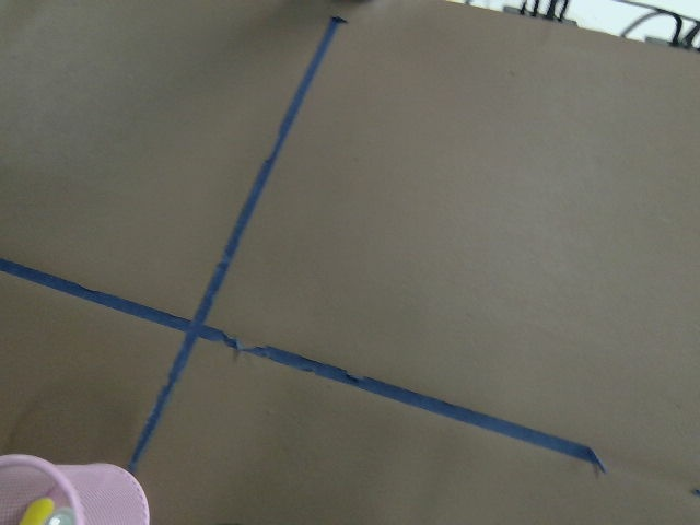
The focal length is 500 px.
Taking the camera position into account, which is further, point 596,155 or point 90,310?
point 596,155

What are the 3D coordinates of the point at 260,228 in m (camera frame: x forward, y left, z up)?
(0.426, 0.076, 0.027)

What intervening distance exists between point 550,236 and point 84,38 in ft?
1.611

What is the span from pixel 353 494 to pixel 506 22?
0.454 meters

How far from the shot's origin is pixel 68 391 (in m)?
0.381

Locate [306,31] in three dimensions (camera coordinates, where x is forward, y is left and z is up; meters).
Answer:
(0.505, 0.044, 0.230)

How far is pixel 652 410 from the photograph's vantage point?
36.3 centimetres

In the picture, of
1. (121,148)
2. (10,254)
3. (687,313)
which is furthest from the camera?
(121,148)

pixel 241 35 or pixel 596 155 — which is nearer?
pixel 596 155

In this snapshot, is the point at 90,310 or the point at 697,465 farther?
the point at 90,310

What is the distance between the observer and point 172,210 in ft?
1.427

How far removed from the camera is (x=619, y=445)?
355 millimetres

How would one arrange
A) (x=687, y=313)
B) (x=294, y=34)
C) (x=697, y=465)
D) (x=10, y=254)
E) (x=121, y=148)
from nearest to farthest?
(x=697, y=465) < (x=687, y=313) < (x=10, y=254) < (x=121, y=148) < (x=294, y=34)

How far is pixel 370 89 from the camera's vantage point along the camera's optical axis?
475 millimetres

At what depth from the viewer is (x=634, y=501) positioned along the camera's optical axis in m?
0.342

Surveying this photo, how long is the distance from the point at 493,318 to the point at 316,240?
0.155 meters

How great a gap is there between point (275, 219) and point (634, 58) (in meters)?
0.374

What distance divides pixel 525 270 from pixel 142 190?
0.332 meters

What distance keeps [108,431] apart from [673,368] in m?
0.419

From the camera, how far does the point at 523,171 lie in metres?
0.438

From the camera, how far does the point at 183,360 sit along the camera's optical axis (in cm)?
38.7

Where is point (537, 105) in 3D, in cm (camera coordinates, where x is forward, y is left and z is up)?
(46.3, -17.2, 14.2)

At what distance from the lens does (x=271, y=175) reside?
445 mm
